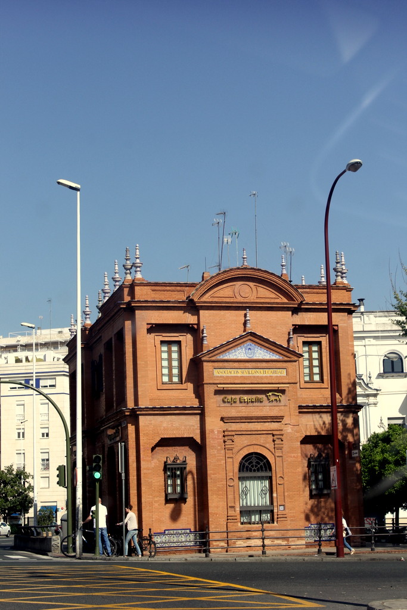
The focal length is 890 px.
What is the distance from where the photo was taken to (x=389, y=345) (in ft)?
204

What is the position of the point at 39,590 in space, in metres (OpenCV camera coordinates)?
(-3.20, 5.56, 17.36)

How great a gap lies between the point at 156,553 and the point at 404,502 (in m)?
18.9

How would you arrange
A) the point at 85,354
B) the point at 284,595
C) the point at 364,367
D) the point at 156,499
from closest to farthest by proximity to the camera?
the point at 284,595 → the point at 156,499 → the point at 85,354 → the point at 364,367

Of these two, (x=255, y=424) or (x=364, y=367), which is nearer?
(x=255, y=424)

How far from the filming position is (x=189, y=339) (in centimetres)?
3562

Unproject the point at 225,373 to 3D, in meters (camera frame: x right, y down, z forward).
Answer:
(0.86, 2.70, 35.00)

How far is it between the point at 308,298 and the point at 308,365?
2847mm

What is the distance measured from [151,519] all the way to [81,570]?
11.2 metres

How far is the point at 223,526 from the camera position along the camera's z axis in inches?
1336

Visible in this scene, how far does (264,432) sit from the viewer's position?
115ft

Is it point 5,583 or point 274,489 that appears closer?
point 5,583

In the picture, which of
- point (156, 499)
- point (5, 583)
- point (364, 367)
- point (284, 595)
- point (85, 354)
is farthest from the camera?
point (364, 367)

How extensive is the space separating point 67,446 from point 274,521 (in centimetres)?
850

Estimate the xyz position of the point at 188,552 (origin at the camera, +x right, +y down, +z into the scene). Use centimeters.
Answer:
(-56, 926, 3338)

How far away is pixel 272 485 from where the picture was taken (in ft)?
114

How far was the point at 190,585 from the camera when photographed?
18328mm

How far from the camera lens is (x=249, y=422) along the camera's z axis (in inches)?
1378

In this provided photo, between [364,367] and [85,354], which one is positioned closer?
[85,354]

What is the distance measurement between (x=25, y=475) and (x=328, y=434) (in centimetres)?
4699

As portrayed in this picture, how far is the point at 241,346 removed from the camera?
35.2 metres

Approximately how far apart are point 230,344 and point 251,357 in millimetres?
1056

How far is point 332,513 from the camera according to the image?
36156mm
